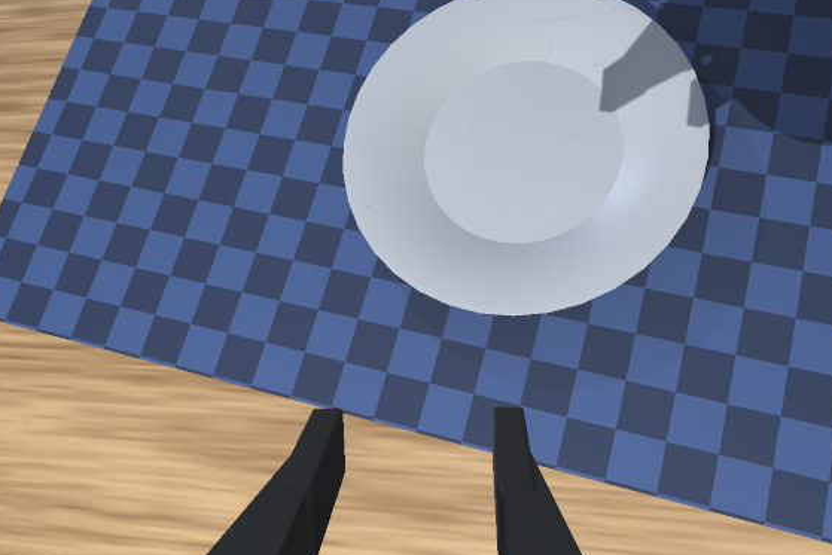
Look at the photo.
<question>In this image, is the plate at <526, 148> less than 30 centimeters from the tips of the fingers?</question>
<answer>Yes.</answer>
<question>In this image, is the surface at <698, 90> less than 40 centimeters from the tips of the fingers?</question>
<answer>Yes.</answer>
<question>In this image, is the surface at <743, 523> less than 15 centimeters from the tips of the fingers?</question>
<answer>No.</answer>
